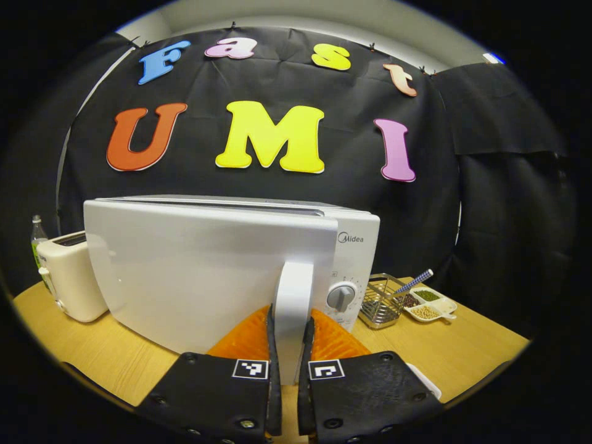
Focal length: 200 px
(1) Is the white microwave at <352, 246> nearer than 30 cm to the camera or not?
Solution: Yes
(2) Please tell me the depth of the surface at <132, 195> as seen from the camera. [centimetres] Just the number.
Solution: 47.3
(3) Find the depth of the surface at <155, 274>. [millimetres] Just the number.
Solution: 123
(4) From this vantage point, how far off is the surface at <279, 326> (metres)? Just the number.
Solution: 0.099
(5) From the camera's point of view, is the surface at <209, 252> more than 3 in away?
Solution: Yes
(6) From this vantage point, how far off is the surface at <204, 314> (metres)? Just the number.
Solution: 0.128
